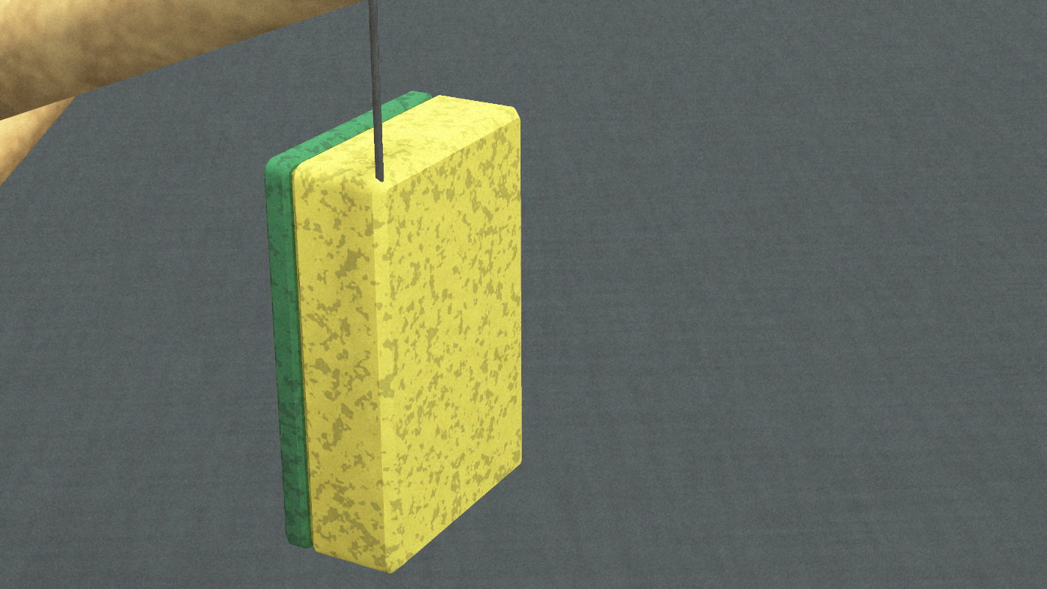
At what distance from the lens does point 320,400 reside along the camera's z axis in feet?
1.248

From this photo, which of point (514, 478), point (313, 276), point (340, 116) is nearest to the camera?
point (313, 276)

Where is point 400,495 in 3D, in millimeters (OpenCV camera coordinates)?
(-25, 42, 383)

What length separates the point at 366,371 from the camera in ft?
1.219

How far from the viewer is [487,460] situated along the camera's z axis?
41.5 centimetres

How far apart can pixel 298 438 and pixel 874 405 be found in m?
0.280

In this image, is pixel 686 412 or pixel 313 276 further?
pixel 686 412

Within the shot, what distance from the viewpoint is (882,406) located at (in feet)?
2.016

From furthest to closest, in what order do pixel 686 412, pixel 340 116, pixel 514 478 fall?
pixel 340 116 → pixel 686 412 → pixel 514 478

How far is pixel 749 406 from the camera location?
24.21 inches

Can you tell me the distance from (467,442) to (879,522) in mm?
185

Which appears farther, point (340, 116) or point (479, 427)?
point (340, 116)

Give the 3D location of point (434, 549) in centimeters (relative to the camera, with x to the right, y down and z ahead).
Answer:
(-2.6, 7.3, 53.3)

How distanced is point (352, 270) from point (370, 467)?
1.70 inches

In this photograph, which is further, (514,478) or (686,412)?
(686,412)

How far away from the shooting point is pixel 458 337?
39.3cm

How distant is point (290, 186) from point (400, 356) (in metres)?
0.040

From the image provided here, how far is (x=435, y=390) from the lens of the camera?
0.388m

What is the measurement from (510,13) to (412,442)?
0.727 m

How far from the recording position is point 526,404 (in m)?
0.618

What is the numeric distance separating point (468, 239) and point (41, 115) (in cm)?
13.7

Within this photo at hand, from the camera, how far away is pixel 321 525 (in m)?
0.393

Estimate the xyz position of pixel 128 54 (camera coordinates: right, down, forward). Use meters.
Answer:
(-0.042, -0.025, 0.196)
